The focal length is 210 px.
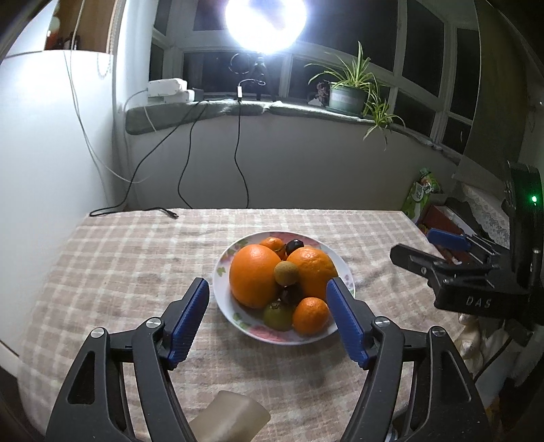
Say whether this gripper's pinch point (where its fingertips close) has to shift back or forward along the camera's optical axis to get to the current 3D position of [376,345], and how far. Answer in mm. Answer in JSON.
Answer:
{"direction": "back", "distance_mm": 70}

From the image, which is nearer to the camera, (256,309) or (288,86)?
(256,309)

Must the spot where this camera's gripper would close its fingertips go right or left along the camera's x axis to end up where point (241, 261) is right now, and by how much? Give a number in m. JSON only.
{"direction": "left", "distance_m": 0.029}

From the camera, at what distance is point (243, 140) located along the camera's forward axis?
577 mm

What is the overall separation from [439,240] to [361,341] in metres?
0.208

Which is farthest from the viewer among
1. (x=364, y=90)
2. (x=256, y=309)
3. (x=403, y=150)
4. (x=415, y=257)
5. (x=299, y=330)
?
(x=403, y=150)

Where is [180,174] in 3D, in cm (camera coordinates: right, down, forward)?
(-27.2, -16.0, 59.4)

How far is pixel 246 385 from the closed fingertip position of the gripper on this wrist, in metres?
0.129

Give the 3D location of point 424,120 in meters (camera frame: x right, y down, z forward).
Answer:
(1.432, -0.972, 1.343)

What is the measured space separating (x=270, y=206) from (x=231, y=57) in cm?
102.4

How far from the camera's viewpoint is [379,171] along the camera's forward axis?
0.726 metres

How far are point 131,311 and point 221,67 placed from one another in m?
1.360

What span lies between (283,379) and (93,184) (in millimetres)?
584

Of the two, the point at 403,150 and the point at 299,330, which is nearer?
the point at 299,330

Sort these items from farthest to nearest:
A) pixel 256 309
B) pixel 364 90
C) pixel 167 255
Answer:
pixel 364 90 > pixel 167 255 > pixel 256 309

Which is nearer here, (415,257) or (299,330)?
(415,257)

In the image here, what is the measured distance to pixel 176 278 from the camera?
0.266 metres

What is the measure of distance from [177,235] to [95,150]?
37.2cm

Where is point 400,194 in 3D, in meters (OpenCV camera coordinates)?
(0.607, -0.149, 0.820)

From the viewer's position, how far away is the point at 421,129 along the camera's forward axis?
54.95 inches

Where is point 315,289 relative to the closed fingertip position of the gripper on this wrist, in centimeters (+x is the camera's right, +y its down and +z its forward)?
(4.9, 3.0, 7.8)

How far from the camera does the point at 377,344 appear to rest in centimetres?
6.1

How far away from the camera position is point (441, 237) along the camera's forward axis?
0.599ft

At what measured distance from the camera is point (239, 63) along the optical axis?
1.005 meters

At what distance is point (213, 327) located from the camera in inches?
8.47

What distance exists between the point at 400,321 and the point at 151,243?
1.320 ft

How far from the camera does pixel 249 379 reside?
17.0 cm
